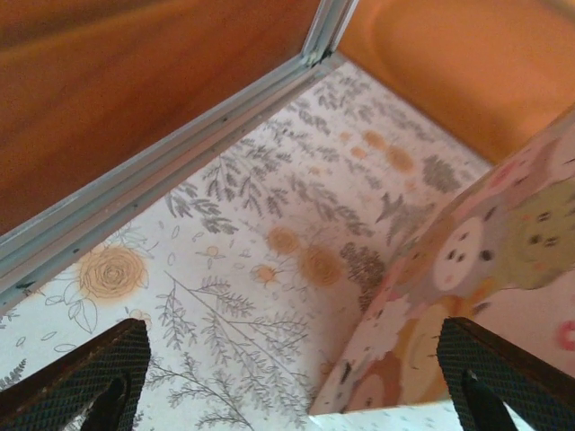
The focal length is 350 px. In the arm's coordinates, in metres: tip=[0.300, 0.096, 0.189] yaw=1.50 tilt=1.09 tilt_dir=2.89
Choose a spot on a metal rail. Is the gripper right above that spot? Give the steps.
Metal rail: pixel (180, 162)
Going straight down, the gripper lands at: (205, 403)
Gap right in the image ~ -0.053 m
Gap up in the image ~ 0.212 m
Image right, in the arm's axes = (cos(yaw), sin(yaw)) = (cos(1.50), sin(1.50)) = (0.071, 0.997)
Image up, in the arm's axes = (-sin(yaw), cos(yaw)) = (-0.997, 0.071)
Move = gap right * image right + gap up * image up = -0.053 * (0.071, 0.997) + 0.212 * (-0.997, 0.071) = (-0.215, -0.038) m
Goal = tip + move = (0.300, 0.096) + (-0.215, -0.038) = (0.085, 0.058) m
Length of the move = sqrt((-0.215)**2 + (-0.038)**2) = 0.218 m
Lined up (within 0.02 m)? 0.218 >= 0.02, so no
